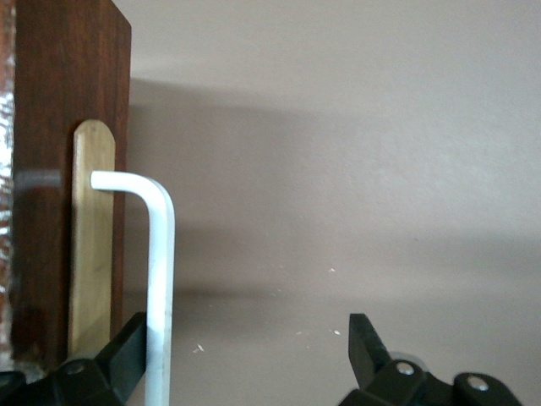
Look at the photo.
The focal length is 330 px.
What's the lateral misalignment of the white handle relative to the jaws, in millimeters? Positive means right.
-38
In this picture, how far from the camera is the white handle, in millimeters?
133
I'm the arm. In my wrist camera, how far is the white handle above or below where I'm pointing, in millimeters? Count down as positive.
-69
